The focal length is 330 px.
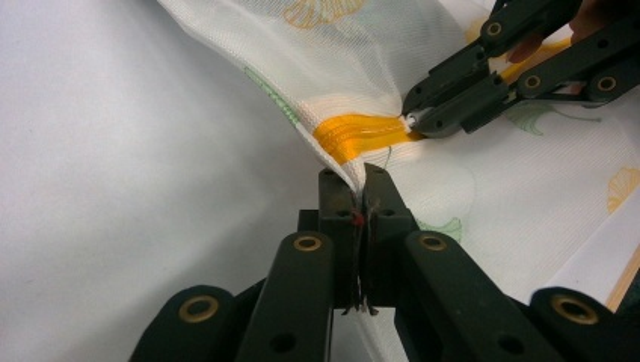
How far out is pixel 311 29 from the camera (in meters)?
0.157

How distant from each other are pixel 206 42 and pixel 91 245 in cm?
7.7

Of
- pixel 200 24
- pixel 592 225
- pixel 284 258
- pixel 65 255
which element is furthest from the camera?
pixel 592 225

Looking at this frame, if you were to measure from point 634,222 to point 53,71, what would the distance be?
0.923ft

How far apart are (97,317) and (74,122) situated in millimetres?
69

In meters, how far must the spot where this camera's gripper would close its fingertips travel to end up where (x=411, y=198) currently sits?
0.034

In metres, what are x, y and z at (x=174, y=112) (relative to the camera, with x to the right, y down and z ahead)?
(-0.058, -0.027, 0.130)

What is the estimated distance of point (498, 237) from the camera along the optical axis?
139 millimetres

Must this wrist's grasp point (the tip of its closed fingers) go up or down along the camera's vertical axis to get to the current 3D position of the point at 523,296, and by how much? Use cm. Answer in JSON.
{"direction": "down", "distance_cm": 3.9}

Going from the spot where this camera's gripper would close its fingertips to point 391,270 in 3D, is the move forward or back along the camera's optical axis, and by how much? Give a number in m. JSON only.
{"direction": "back", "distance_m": 0.036}

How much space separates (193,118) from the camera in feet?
0.431

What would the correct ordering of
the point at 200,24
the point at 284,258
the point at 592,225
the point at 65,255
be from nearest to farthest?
the point at 284,258
the point at 65,255
the point at 200,24
the point at 592,225

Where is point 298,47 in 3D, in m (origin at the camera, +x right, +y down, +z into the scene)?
(-0.009, -0.061, 0.150)

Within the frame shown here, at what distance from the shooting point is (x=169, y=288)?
103 mm

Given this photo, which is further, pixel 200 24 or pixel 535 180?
pixel 535 180

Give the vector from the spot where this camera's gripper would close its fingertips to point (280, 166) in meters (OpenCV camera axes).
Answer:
(-0.025, -0.012, 0.010)

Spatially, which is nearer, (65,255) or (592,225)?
(65,255)

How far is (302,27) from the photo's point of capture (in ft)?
0.509

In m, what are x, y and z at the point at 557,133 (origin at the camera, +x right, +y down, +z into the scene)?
(0.136, -0.027, 0.184)

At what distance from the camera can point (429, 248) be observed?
0.069m

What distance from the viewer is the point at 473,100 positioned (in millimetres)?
139

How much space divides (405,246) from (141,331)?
8.2 cm

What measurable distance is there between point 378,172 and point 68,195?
0.101m

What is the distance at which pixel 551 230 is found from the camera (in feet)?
0.497

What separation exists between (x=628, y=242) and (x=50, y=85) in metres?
0.271

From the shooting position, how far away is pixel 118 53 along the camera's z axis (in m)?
0.135
